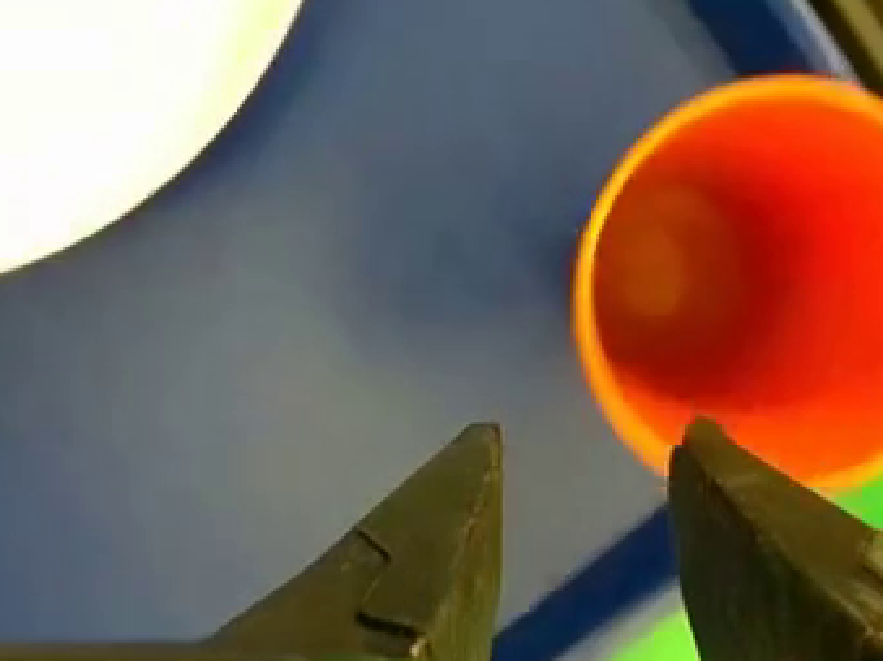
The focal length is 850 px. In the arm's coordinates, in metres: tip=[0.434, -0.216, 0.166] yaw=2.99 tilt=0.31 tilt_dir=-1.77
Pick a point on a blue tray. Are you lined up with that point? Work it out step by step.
Blue tray: at (50, 451)
Going straight down, the gripper lands at: (550, 357)
Offset right in the picture ≈ -0.153 m
Offset up in the picture ≈ -0.029 m
Picture right, in the arm's axes = (cos(yaw), sin(yaw)) = (cos(2.99), sin(2.99)) = (-0.989, 0.151)
Picture up, in the arm's axes = (-sin(yaw), cos(yaw)) = (-0.151, -0.989)
Move = offset right * picture right + offset up * picture up = -0.153 * (-0.989, 0.151) + (-0.029) * (-0.151, -0.989) = (0.156, 0.006) m
Goal = tip + move = (0.434, -0.216) + (0.156, 0.006) = (0.590, -0.210) m
Distance to move = sqrt(0.156^2 + 0.006^2) = 0.156 m
Lined up (within 0.02 m)? 0.156 >= 0.02, so no
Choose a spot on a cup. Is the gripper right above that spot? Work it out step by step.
Cup: at (712, 326)
Going straight down, the gripper lands at: (550, 357)
Offset right in the picture ≈ 0.046 m
Offset up in the picture ≈ 0.010 m
Picture right, in the arm's axes = (cos(yaw), sin(yaw)) = (cos(2.99), sin(2.99)) = (-0.989, 0.151)
Picture up, in the arm's axes = (-sin(yaw), cos(yaw)) = (-0.151, -0.989)
Move = offset right * picture right + offset up * picture up = 0.046 * (-0.989, 0.151) + 0.010 * (-0.151, -0.989) = (-0.047, -0.003) m
Goal = tip + move = (0.434, -0.216) + (-0.047, -0.003) = (0.387, -0.219) m
Distance to move = sqrt((-0.047)^2 + (-0.003)^2) = 0.047 m
Lined up (within 0.02 m)? 0.047 >= 0.02, so no
